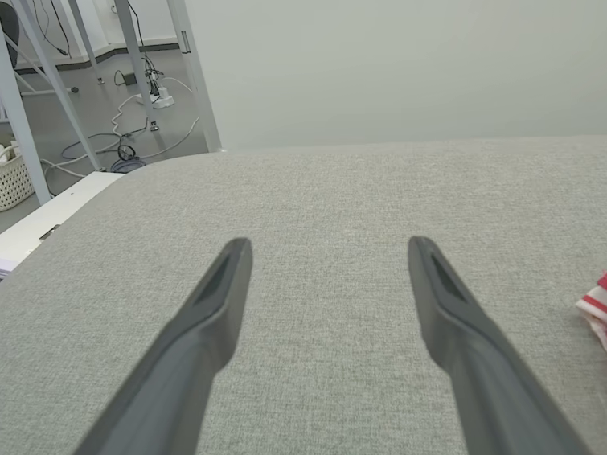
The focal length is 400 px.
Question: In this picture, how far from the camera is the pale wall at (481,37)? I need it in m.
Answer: 0.570 m

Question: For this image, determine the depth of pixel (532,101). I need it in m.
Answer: 0.612 m

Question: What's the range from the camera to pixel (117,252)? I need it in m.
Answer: 0.336 m

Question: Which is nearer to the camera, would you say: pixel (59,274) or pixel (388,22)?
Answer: pixel (59,274)

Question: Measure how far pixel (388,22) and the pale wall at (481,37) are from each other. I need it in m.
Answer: 0.141 m

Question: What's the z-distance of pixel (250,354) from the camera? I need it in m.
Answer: 0.230 m

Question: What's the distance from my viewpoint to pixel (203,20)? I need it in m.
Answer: 0.629 m

